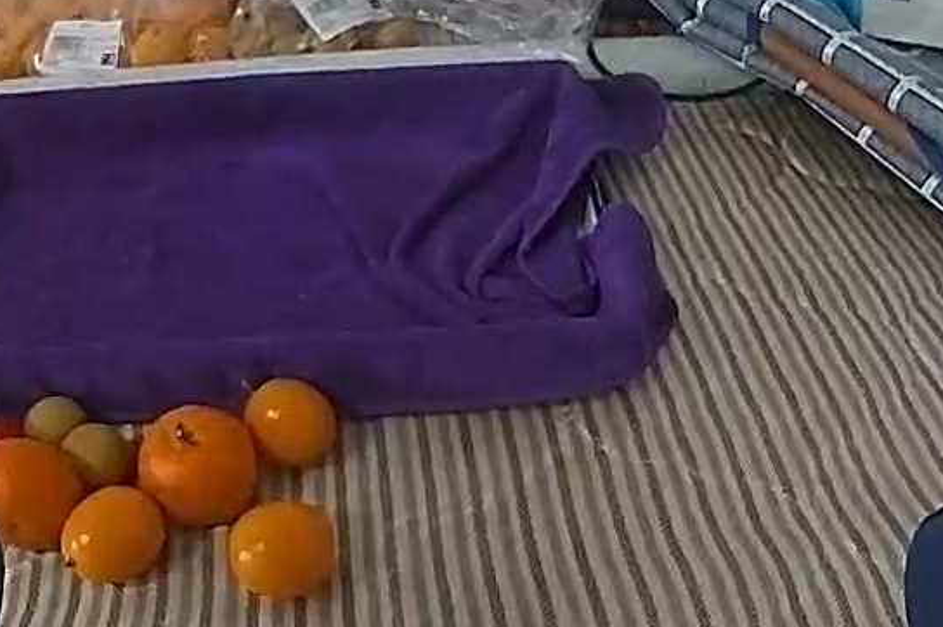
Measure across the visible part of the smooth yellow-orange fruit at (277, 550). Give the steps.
Actual span ≈ 3.5 cm
Endpoints: (227, 550), (335, 550)
Span in the image = 335 − 227 = 108 px
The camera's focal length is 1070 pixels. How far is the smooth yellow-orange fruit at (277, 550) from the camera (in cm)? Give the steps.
Distance = focal length × actual span / span in the image = 1070 × 3.5 / 108 = 34.7 cm
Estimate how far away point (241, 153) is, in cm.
54.7
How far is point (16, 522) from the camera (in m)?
0.34
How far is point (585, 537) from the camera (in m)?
0.35
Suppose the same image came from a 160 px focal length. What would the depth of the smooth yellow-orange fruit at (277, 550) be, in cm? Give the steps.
Distance = focal length × actual span / span in the image = 160 × 3.5 / 108 = 5.2 cm
